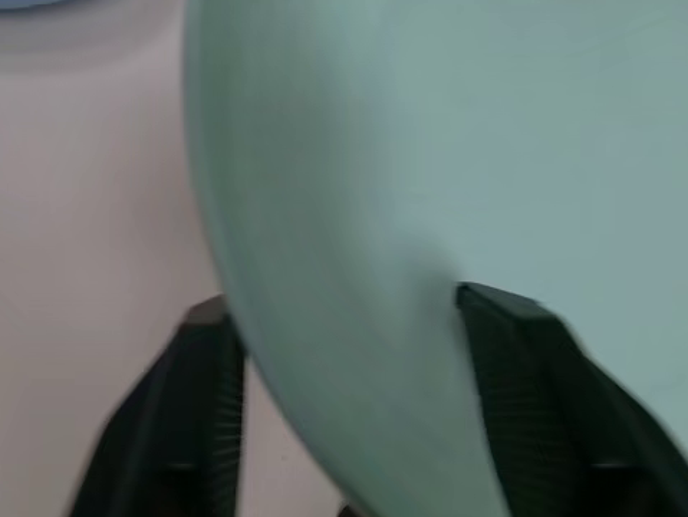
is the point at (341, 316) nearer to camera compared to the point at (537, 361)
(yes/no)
No.
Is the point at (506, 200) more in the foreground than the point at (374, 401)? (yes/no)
No.
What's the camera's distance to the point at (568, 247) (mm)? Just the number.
126
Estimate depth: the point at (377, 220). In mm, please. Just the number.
107
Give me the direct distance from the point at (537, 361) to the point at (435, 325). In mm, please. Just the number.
34
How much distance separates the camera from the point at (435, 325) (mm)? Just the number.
108
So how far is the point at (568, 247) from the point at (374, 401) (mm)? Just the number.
60
